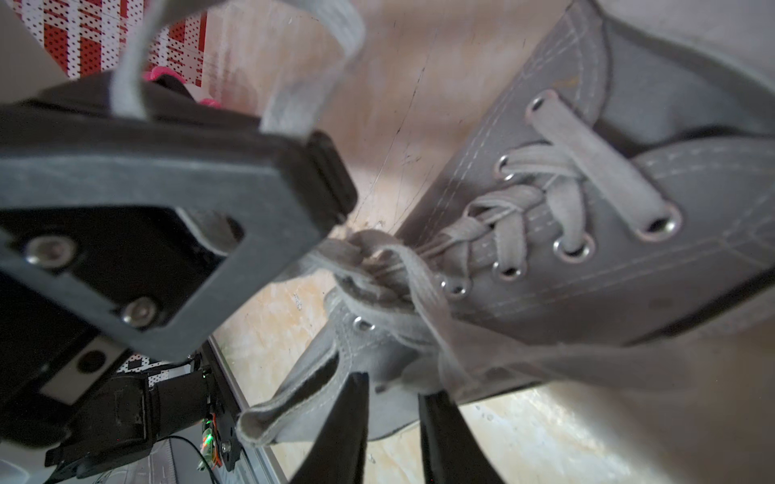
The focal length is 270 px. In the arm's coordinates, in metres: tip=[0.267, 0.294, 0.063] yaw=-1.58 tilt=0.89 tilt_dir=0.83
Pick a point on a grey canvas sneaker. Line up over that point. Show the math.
Grey canvas sneaker: pixel (587, 234)
Where the gripper would land: (397, 389)
Gap right in the picture ≈ 0.057 m
Gap up in the picture ≈ 0.051 m
Picture right, in the arm's axes = (cos(yaw), sin(yaw)) = (cos(-1.58), sin(-1.58)) = (-0.009, -1.000)
Picture up, in the arm's axes = (-sin(yaw), cos(yaw)) = (1.000, -0.009)
Move = gap right × picture right + gap up × picture up = 0.057 × (-0.009, -1.000) + 0.051 × (1.000, -0.009) = (0.050, -0.057) m
New position = tip + move = (0.267, 0.294) + (0.050, -0.057) = (0.317, 0.237) m
Distance to move = √(0.050² + (-0.057)²) = 0.076 m
Lined up to begin with (within 0.02 m)? 0.076 ≥ 0.02, so no
